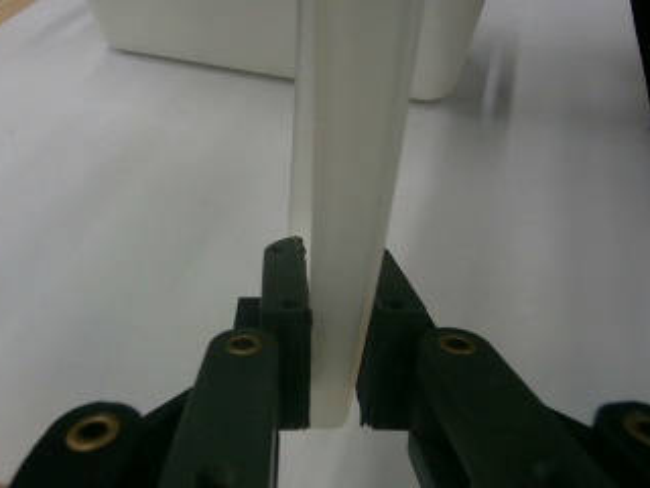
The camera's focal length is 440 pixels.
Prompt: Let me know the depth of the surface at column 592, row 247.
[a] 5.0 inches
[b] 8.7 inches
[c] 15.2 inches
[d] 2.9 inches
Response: b

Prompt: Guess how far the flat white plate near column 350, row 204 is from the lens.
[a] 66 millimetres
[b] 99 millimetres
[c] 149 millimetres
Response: a

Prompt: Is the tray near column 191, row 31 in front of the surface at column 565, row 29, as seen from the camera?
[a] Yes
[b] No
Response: a

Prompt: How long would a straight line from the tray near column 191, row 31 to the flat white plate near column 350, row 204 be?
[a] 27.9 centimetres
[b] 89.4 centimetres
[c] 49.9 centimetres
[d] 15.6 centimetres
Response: a

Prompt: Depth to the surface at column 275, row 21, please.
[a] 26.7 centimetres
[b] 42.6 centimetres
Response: a

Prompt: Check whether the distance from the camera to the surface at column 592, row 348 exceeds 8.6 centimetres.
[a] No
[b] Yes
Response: b

